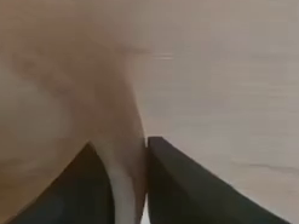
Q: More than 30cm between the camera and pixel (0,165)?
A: No
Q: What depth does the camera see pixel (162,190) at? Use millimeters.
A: Approx. 89mm
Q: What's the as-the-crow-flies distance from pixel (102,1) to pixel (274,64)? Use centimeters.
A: Approx. 6.9cm
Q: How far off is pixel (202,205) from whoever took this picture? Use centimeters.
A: Approx. 6.7cm
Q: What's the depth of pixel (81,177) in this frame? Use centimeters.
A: Approx. 7.4cm
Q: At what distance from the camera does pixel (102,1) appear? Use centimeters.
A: Approx. 14.4cm
